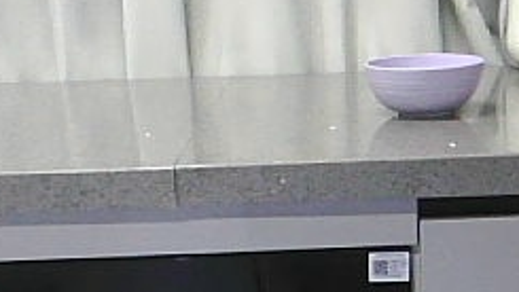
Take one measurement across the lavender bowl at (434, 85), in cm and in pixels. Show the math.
True size: about 11.2 cm
Edge pixels: (371, 85), (475, 85)
Apparent size = 475 - 371 = 104 px
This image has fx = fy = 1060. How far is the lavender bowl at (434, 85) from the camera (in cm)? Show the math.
Depth = focal length * true size / apparent size = 1060 * 11.2 / 104 = 114.2 cm
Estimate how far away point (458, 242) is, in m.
1.020
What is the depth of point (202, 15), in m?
1.582
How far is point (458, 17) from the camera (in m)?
1.579
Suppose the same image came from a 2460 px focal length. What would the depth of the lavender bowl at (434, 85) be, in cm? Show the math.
Depth = focal length * true size / apparent size = 2460 * 11.2 / 104 = 264.9 cm
